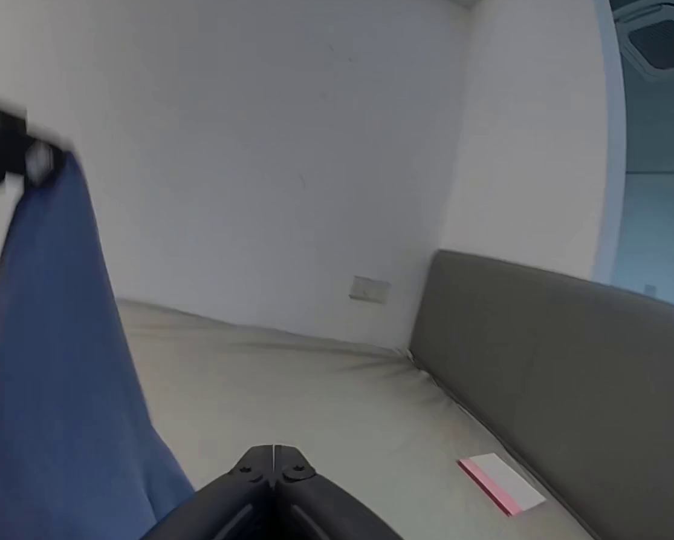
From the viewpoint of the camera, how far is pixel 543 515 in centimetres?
55.4

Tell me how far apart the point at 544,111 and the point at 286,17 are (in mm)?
1120

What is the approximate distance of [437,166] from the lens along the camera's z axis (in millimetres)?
1536

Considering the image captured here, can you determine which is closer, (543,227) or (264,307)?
(543,227)

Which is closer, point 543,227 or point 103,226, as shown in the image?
point 543,227

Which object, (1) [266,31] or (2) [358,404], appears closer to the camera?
(2) [358,404]

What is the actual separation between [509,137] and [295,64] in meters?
0.920

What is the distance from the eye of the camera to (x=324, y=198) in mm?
1432

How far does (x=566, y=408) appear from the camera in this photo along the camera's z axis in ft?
2.261

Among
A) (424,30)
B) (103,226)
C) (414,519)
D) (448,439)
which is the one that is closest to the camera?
(414,519)

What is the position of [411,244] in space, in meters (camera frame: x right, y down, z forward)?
(0.343, -0.116, 1.552)

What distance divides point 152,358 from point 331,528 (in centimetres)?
99.1

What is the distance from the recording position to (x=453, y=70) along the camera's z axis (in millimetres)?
1498

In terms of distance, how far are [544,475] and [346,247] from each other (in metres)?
1.121

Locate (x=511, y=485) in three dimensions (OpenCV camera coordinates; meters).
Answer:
(0.444, 0.491, 0.655)

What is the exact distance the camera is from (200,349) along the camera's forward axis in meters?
1.032

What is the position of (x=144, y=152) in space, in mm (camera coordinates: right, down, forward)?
(-772, -511, 1221)

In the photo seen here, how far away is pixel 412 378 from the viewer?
1.270 metres

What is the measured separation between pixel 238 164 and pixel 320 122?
0.391 m

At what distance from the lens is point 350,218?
4.814 feet

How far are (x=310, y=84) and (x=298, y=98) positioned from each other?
0.286 feet

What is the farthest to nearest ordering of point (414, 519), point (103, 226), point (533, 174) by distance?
point (103, 226), point (533, 174), point (414, 519)

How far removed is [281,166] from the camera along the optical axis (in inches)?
53.97
